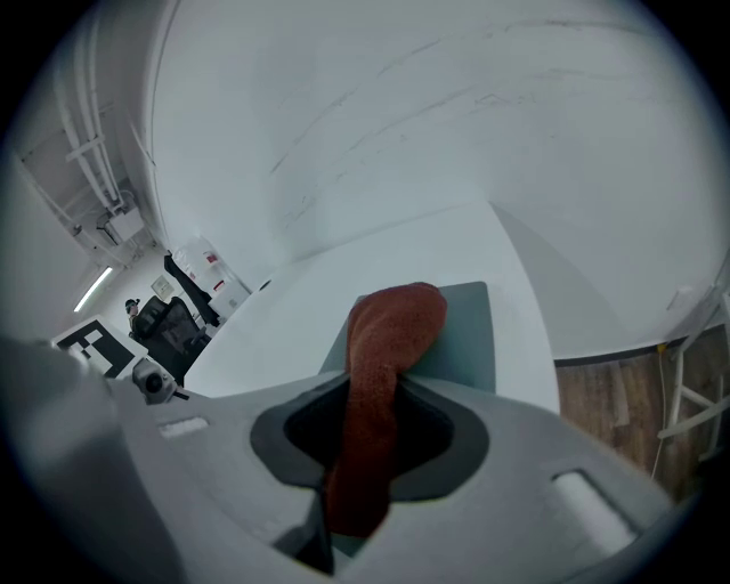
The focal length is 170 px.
Camera distance of the point at [388, 221]?
[a] 427 millimeters [b] 197 millimeters [c] 290 millimeters [d] 629 millimeters
[a] 427 millimeters
Tell me how far into the scene the point at [446, 373] sits, measured from the camera.
[a] 28 millimeters [b] 121 millimeters [c] 58 millimeters [d] 250 millimeters
[b] 121 millimeters
I want the one farther from the camera, the point at [269, 295] or the point at [473, 207].
[a] the point at [269, 295] [b] the point at [473, 207]
[a] the point at [269, 295]
